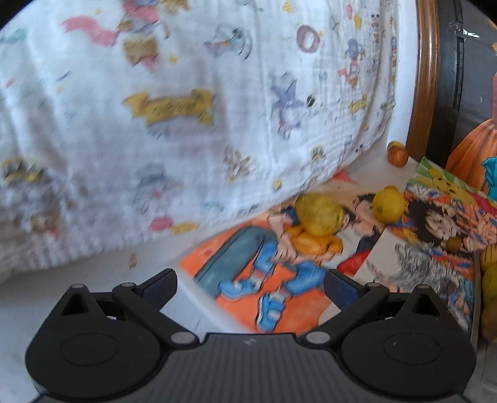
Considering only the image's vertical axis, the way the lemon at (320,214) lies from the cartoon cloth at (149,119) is down.
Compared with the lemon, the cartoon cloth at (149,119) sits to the left in the photo.
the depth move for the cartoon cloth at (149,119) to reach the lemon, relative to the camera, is farther
